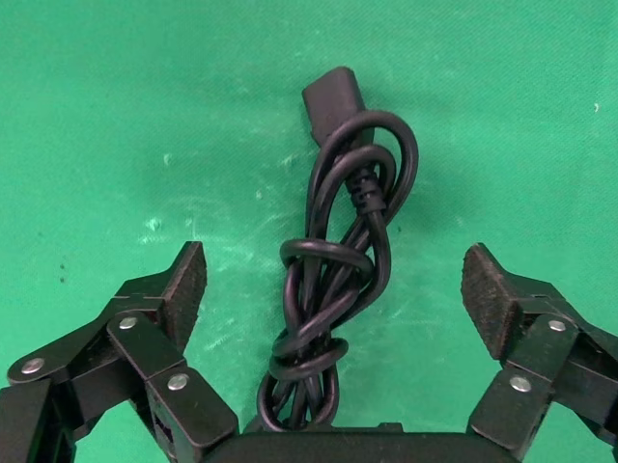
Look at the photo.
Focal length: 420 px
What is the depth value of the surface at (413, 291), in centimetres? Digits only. 20.4
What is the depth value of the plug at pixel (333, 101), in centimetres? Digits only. 17.1
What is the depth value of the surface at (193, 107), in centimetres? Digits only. 18.6
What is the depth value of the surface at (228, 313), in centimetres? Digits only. 20.5
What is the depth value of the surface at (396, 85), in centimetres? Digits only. 18.6
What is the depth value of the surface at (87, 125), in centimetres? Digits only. 18.7
